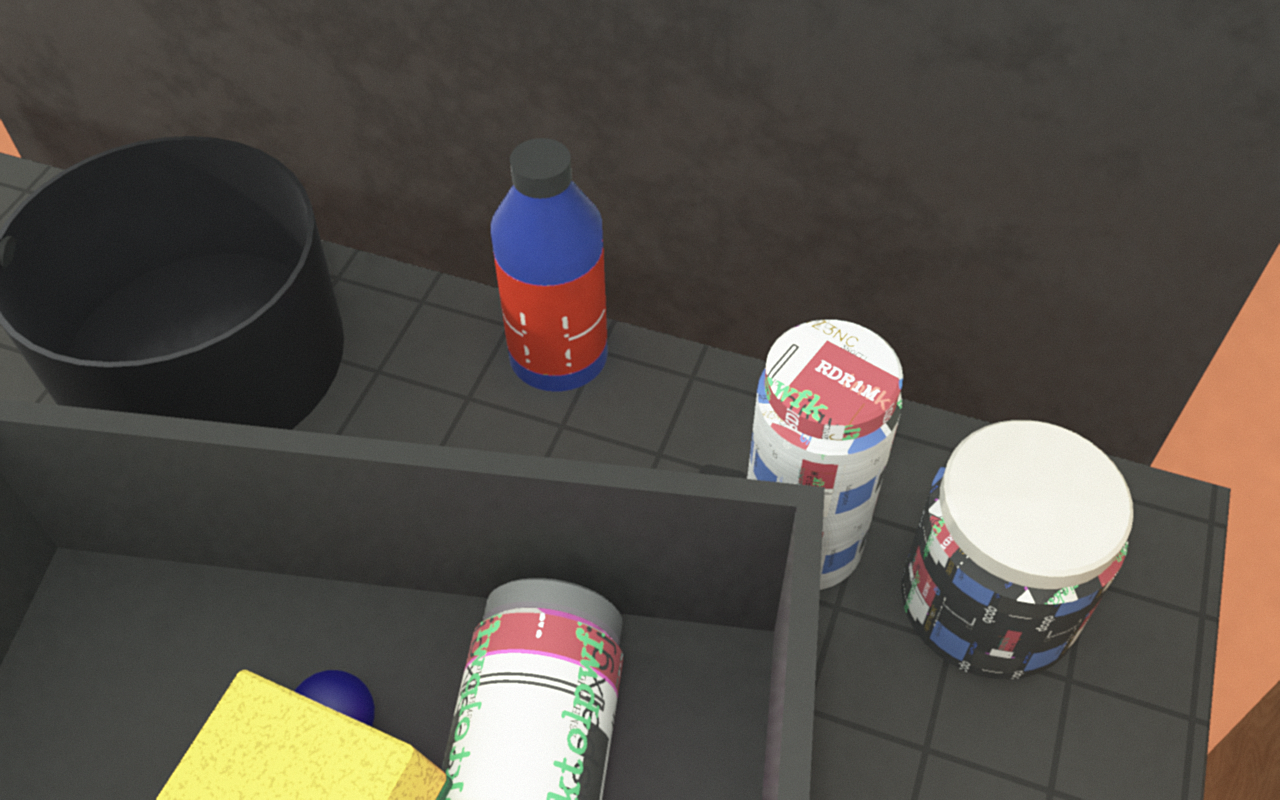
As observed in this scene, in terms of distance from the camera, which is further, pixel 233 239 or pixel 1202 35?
pixel 233 239

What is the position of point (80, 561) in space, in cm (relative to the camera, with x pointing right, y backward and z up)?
(-29.2, -64.0, -8.4)

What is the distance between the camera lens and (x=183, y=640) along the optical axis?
61.2cm

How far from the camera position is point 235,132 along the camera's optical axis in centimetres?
102.9

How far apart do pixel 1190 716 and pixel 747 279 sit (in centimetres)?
47.1

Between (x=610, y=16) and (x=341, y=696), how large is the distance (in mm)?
472

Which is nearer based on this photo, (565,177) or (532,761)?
(532,761)

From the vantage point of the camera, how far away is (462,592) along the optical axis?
24.58 inches

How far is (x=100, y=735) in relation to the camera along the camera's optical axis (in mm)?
583

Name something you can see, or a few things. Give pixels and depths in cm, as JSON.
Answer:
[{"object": "bottle", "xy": [550, 271], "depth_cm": 62.9}]

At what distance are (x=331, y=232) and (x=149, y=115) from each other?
179mm

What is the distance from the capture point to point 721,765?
1.876 feet

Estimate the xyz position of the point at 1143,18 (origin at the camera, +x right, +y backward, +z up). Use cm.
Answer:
(27.7, -67.5, 21.0)

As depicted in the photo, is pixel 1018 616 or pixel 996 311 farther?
pixel 996 311

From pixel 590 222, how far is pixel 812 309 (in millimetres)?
354

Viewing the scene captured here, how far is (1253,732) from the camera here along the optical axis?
2.715ft

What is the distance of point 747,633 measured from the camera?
2.010ft

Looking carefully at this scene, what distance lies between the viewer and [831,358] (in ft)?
1.75
